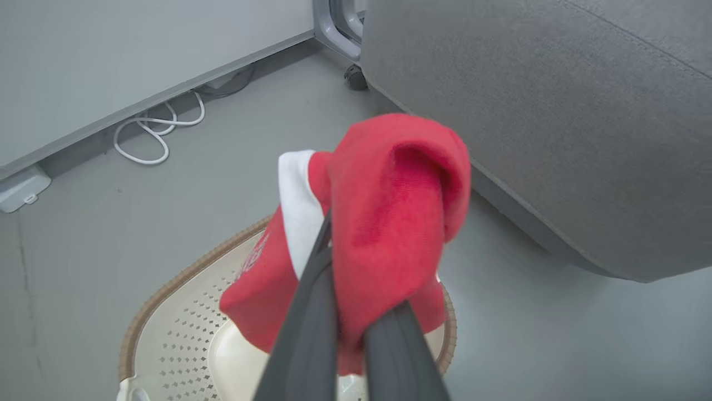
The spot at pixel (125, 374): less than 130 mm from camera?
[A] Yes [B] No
B
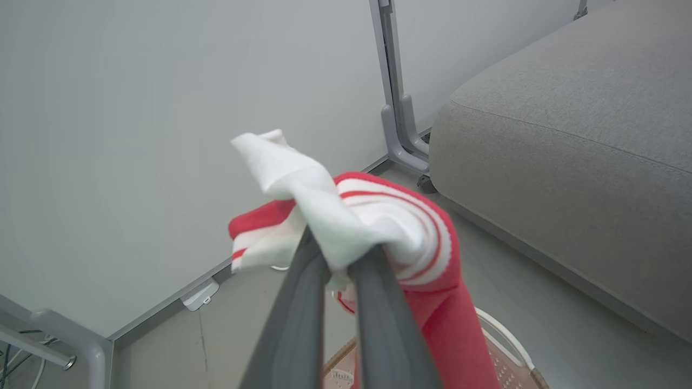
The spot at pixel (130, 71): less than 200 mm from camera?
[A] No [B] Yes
A
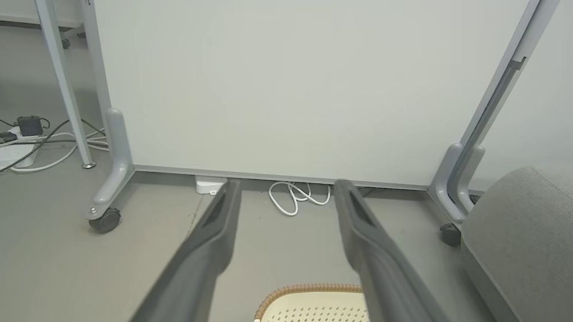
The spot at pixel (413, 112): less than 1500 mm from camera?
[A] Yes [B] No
A
